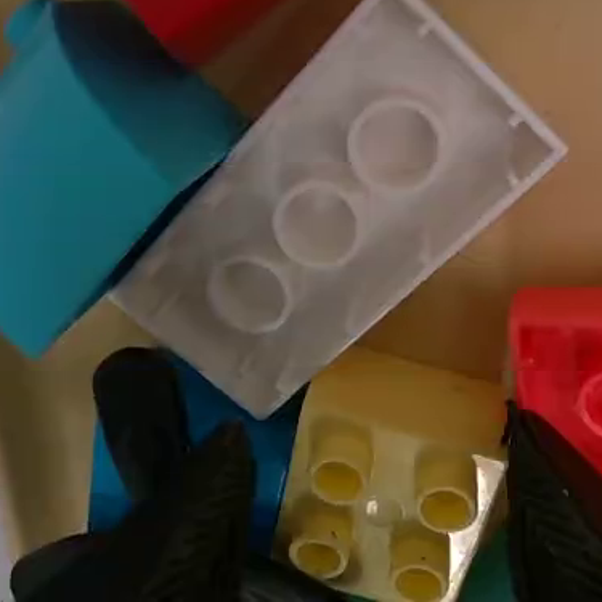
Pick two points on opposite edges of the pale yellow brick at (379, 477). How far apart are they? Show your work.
True span ≈ 3.1 cm
Endpoints: (294, 455), (492, 507)
Span in the image = √((492 - 294)² + (507 - 455)²) = 205 px
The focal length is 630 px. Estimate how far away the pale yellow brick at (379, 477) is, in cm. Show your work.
Distance from the camera = focal length × true span / span in the image = 630 × 3.1 / 205 = 9.5 cm
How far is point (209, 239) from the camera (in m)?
0.09
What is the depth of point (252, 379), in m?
0.10
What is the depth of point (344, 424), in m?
0.10
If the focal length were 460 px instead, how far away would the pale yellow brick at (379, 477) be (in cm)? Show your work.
Distance from the camera = focal length × true span / span in the image = 460 × 3.1 / 205 = 7.0 cm
